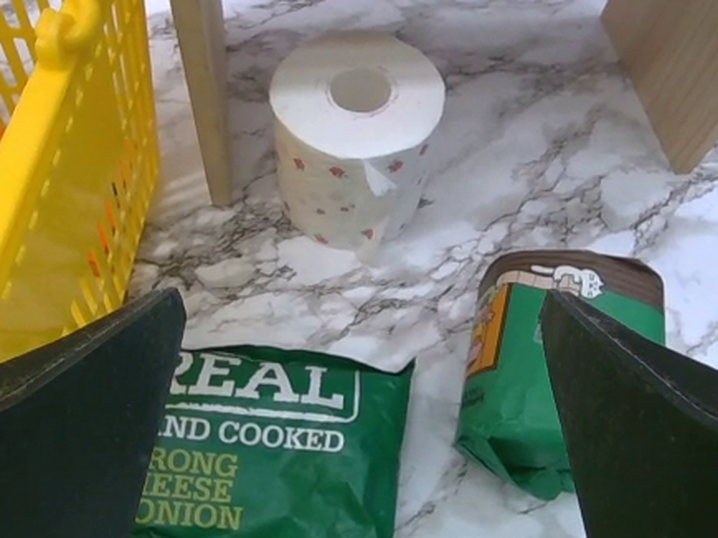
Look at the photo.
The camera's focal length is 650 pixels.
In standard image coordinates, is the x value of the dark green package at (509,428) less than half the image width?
no
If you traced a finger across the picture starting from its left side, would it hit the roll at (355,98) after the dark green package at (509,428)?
no
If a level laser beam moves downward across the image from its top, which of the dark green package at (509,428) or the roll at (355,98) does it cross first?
the roll
